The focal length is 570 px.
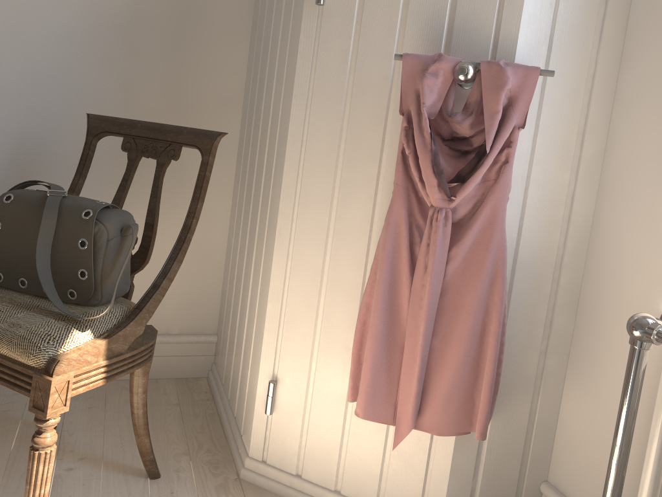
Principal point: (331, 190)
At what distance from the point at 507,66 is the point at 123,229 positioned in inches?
34.9

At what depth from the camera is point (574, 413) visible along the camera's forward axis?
1325mm

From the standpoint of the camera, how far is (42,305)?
1203mm

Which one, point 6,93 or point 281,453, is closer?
point 281,453

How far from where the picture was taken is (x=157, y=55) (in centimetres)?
186

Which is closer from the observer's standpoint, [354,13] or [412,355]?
[412,355]

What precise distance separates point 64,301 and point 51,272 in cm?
7

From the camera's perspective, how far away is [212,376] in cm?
201

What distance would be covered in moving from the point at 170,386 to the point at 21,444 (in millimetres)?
512

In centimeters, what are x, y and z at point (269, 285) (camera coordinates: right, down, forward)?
(-16, 24, 146)

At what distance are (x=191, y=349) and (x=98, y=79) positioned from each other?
0.97 m

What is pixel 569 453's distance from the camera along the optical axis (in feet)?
4.36

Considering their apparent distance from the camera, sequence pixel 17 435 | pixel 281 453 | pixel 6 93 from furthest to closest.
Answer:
pixel 6 93
pixel 17 435
pixel 281 453

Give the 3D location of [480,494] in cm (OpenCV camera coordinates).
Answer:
(35, 70, 132)

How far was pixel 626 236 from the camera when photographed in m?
1.23

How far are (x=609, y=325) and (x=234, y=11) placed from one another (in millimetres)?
1465

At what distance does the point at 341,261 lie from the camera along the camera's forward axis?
4.51 ft

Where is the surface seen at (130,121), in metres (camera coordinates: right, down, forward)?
(-0.55, -0.19, 1.57)

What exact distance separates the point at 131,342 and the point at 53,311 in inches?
6.7

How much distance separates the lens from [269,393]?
1446 millimetres

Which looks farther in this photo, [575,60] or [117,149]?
[117,149]

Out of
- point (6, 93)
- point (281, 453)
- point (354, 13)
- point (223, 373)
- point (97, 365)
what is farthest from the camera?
point (223, 373)

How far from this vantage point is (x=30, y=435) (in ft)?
5.14
